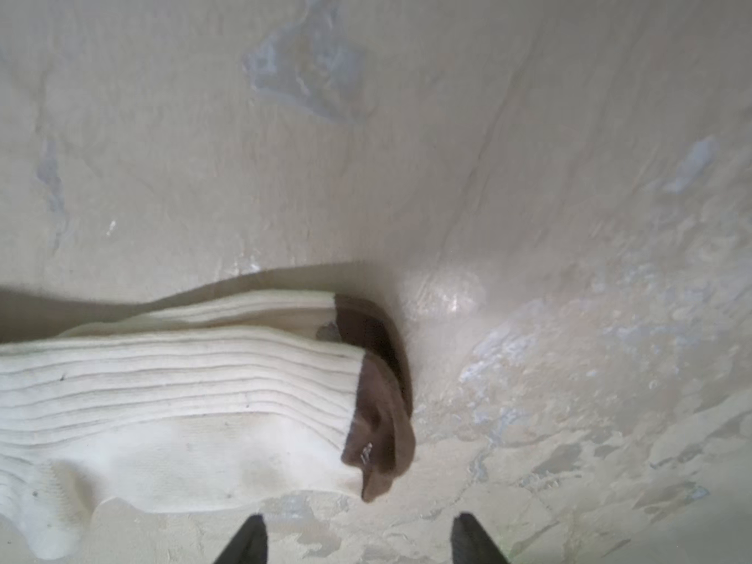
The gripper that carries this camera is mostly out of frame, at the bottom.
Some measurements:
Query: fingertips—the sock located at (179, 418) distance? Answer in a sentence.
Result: The distance separating the sock located at (179, 418) from the fingertips is 0.083 meters.
